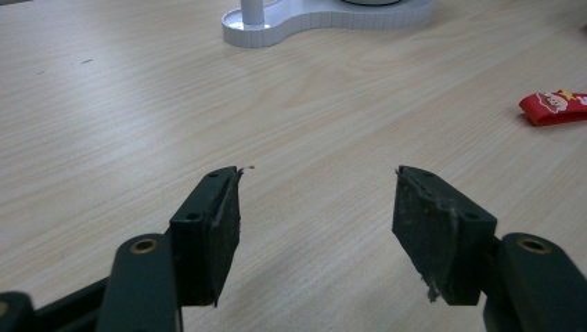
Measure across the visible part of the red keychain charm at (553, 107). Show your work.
Real size ≈ 2.1 cm
Edge pixels: (552, 92), (555, 123)
Apparent size = √((555 − 552)² + (123 − 92)²) = 31 px
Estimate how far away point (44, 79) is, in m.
0.23
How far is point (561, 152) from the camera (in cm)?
17.3
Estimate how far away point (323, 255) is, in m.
0.13
